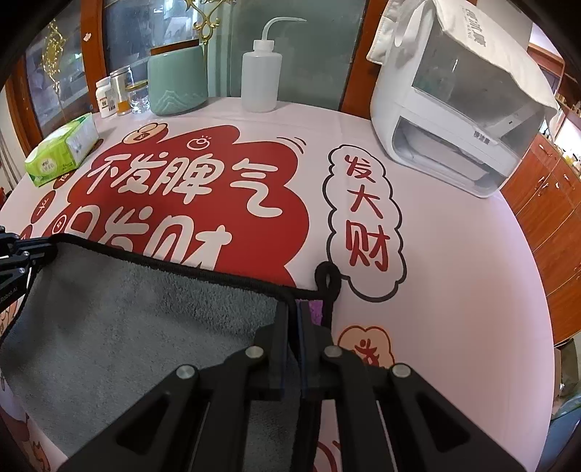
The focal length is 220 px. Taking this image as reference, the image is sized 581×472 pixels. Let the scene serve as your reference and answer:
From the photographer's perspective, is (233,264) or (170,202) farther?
(170,202)

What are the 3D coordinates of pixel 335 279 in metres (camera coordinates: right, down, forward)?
(0.034, 0.023, 0.166)

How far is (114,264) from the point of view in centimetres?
14.0

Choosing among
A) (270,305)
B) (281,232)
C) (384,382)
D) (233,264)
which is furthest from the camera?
(281,232)

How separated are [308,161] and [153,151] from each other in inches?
8.17

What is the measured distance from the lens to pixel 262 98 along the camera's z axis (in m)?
0.30

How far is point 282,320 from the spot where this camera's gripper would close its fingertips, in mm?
29

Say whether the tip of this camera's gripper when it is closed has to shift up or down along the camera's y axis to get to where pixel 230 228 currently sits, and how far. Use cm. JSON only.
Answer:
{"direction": "up", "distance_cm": 5.4}

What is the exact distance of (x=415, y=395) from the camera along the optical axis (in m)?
0.05

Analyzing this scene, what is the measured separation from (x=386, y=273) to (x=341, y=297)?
0.162ft

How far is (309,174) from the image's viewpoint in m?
0.23

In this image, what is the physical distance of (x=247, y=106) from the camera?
0.31 meters

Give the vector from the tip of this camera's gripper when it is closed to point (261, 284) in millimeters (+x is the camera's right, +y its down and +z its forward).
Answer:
(-21, -13, 17)

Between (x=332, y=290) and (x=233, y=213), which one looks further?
(x=233, y=213)

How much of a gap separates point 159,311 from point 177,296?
0.02 meters

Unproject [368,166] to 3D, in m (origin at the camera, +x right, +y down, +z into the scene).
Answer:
(0.099, -0.108, 0.261)

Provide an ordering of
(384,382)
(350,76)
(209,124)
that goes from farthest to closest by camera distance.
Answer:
1. (350,76)
2. (209,124)
3. (384,382)

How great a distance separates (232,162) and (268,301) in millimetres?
167

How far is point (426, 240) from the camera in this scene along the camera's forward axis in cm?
20.4

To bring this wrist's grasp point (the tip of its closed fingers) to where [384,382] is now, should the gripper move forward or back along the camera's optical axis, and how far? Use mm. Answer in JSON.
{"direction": "back", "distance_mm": 65}

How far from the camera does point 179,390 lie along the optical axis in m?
0.05

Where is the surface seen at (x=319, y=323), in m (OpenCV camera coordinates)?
(0.018, 0.047, 0.136)

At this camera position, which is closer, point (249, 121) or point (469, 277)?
point (469, 277)

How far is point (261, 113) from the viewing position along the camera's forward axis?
31.3 centimetres

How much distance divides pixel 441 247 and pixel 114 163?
16.75 inches

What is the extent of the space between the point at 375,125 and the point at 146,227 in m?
0.35

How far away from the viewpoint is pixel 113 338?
0.364 ft
